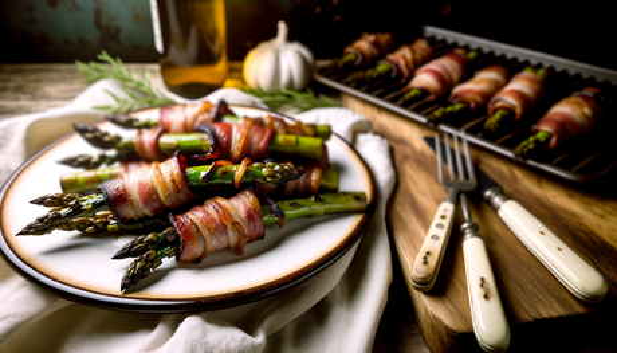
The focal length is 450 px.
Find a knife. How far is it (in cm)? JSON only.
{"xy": [542, 242], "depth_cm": 30.7}
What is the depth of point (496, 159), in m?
0.450
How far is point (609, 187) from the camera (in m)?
0.413
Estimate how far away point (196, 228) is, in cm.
28.2
